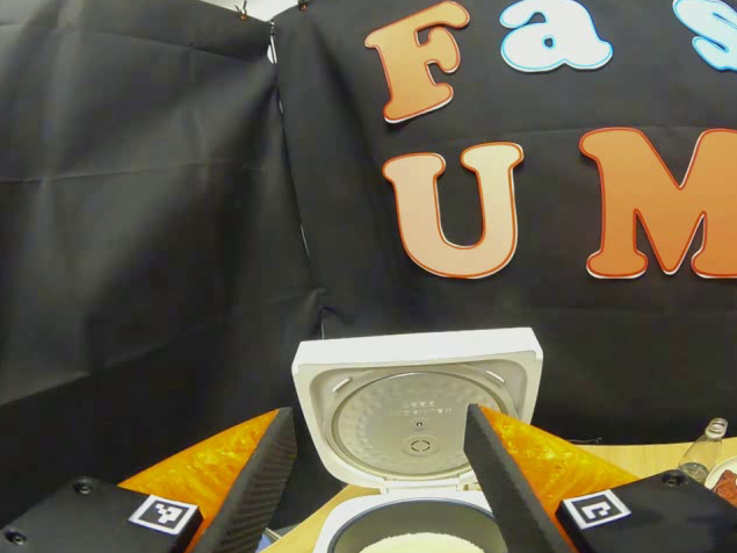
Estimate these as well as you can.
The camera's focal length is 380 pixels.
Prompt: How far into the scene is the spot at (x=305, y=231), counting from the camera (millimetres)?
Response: 1068 mm

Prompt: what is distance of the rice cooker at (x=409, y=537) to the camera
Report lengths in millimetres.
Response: 382 mm

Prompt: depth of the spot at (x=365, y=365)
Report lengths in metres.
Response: 0.322 m

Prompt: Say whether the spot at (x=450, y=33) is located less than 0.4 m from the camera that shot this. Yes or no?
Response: no

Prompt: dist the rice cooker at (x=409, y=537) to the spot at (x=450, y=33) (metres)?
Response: 1.060 m

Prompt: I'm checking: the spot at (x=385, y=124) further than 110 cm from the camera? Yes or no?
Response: no

